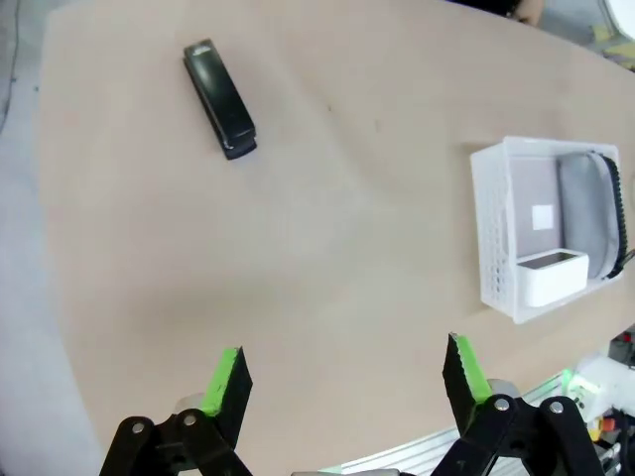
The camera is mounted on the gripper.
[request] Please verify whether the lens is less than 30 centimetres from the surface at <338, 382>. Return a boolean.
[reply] False
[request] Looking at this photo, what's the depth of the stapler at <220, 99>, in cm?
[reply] 32.4 centimetres.
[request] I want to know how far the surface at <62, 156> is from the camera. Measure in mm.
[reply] 298 millimetres.
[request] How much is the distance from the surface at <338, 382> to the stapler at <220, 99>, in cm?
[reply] 34.2 centimetres.
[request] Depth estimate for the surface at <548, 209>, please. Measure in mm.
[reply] 484 millimetres.
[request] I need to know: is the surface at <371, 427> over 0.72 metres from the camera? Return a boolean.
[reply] False
